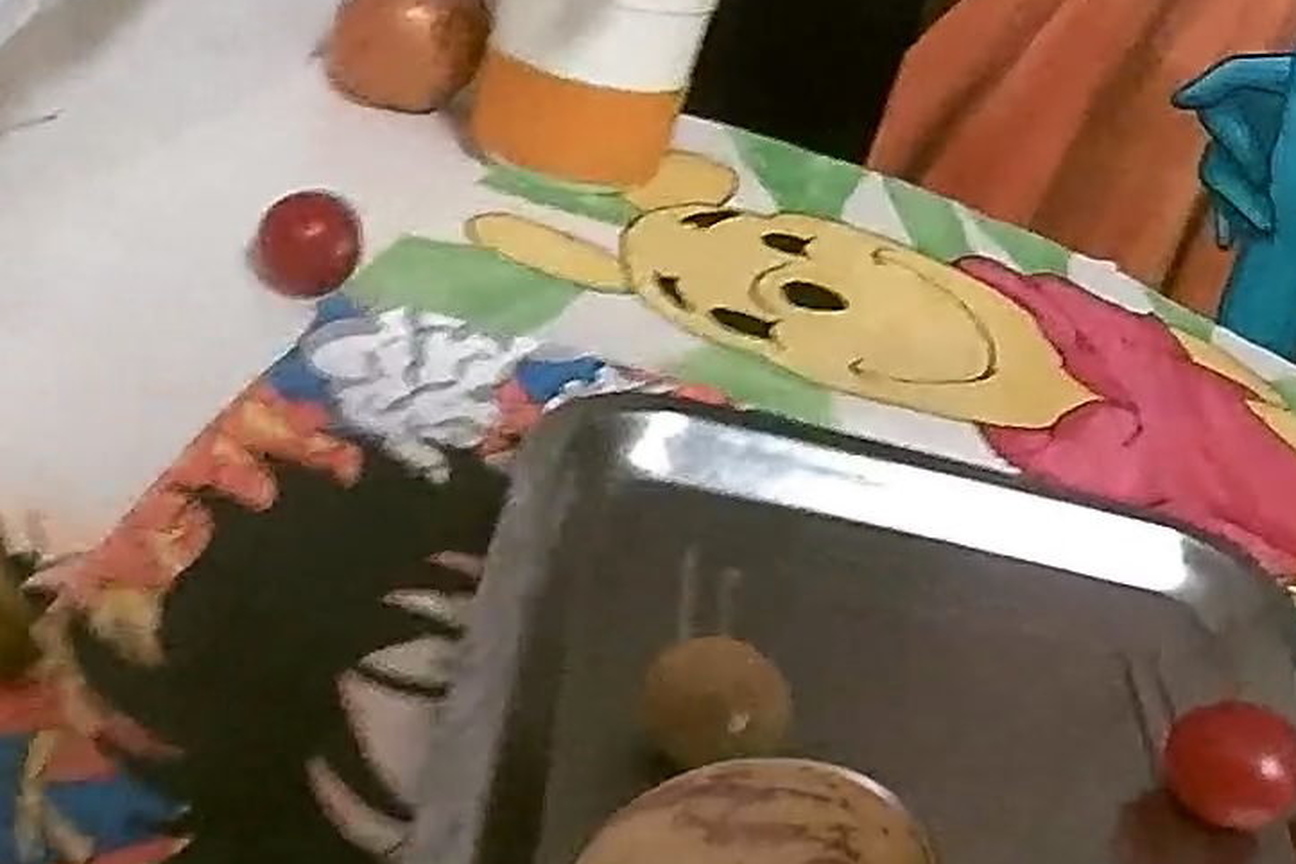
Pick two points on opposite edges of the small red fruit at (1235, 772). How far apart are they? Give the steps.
True size: about 2.8 cm
Endpoints: (1235, 701), (1235, 829)
Size in the image = 829 - 701 = 128 px
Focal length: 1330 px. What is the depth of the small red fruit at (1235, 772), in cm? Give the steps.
Depth = focal length * true size / size in the image = 1330 * 2.8 / 128 = 29.1 cm
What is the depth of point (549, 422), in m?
0.32
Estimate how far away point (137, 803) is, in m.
0.21
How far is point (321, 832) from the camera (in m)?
0.22
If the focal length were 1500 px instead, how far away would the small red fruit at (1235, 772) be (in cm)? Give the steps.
Depth = focal length * true size / size in the image = 1500 * 2.8 / 128 = 32.8 cm
